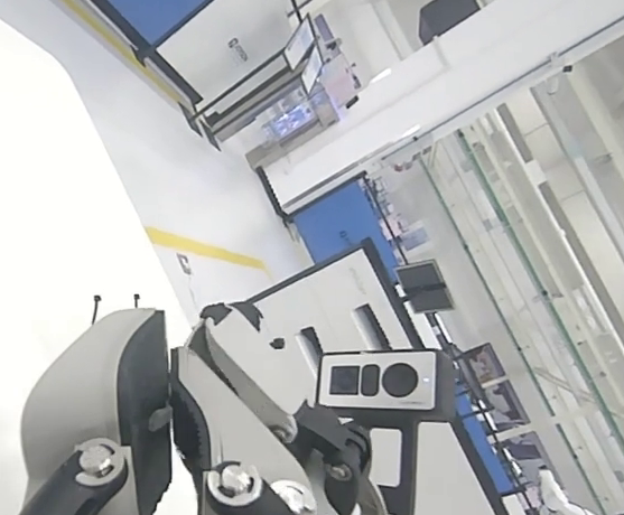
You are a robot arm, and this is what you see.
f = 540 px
How much larger is the depth of the surface at [555, 103] than that of the surface at [167, 47] (feet)? Round it.
My estimate is 7 ft.
How much larger is the depth of the surface at [532, 337] than that of the surface at [506, 76] (feet)? Round it.
My estimate is 4 ft.
How much larger is the depth of the surface at [464, 61] than that of the surface at [147, 243] (feet)? Round it.
My estimate is 12 ft.
depth from camera for the surface at [611, 87]
(Unit: feet) Round it.
16 ft.
Tell me the distance between the surface at [532, 337] and the surface at [555, 103]. (Unit: feet) Round it.
About 6 ft apart.
Say how far the surface at [147, 243] is from the surface at [464, 61]. (Unit: feet) Round it.
It's about 13 ft.
Based on this photo, what's the distance between the surface at [506, 76] and the surface at [167, 47] (feet)? Round it.
Around 7 ft.
